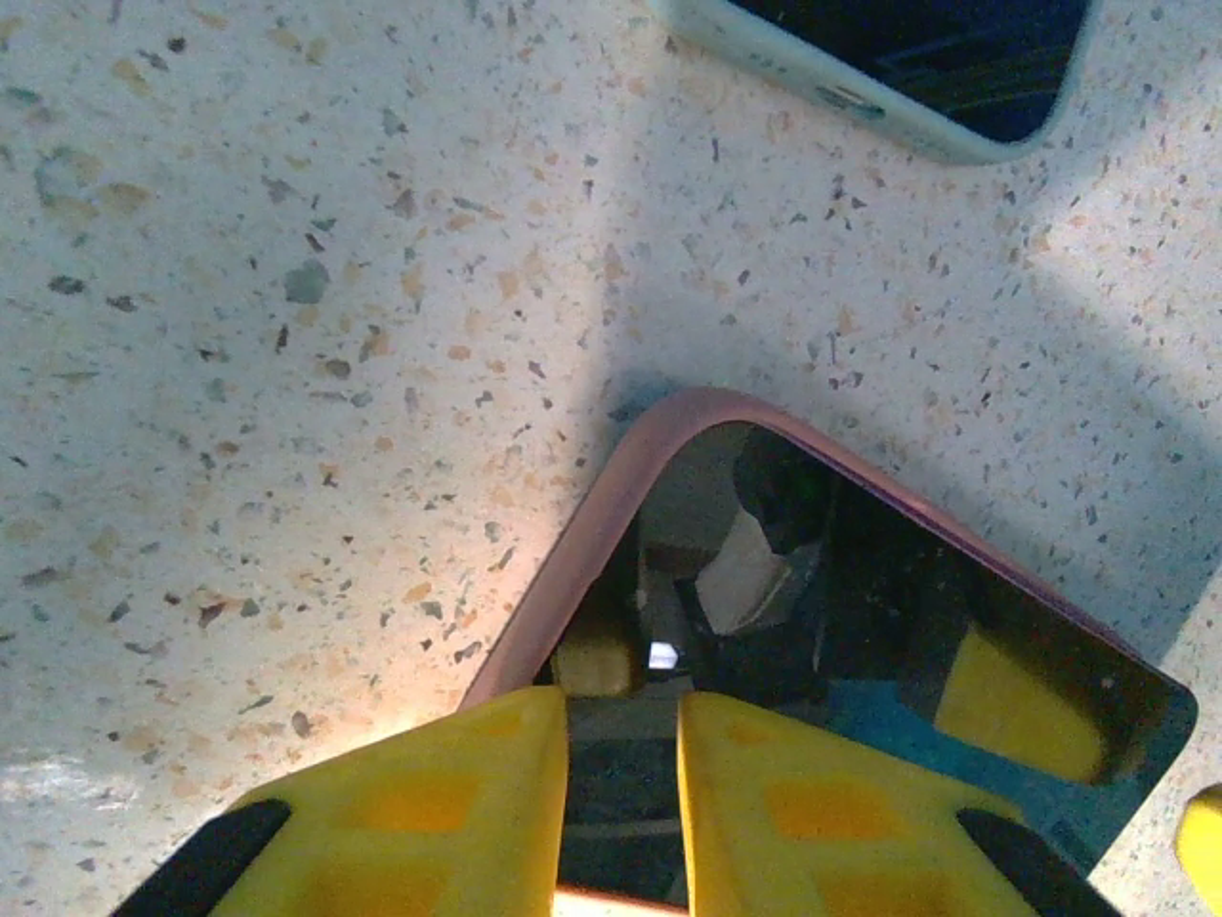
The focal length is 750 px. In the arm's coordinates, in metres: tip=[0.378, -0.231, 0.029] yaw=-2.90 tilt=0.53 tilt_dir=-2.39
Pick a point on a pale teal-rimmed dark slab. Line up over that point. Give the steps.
Pale teal-rimmed dark slab: at (917, 67)
Going straight down, the gripper lands at: (600, 706)
Gap right in the picture ≈ 0.047 m
Gap up in the picture ≈ 0.083 m
Picture right, in the arm's axes = (cos(yaw), sin(yaw)) = (cos(-2.90), sin(-2.90)) = (-0.971, -0.239)
Picture up, in the arm's axes = (-sin(yaw), cos(yaw)) = (0.239, -0.971)
Move = gap right * picture right + gap up * picture up = 0.047 * (-0.971, -0.239) + 0.083 * (0.239, -0.971) = (-0.026, -0.092) m
New position = tip + move = (0.378, -0.231) + (-0.026, -0.092) = (0.352, -0.323) m
Length of the move = sqrt((-0.026)^2 + (-0.092)^2) = 0.096 m
Lined up before moving (within 0.02 m)? 0.096 >= 0.02, so no
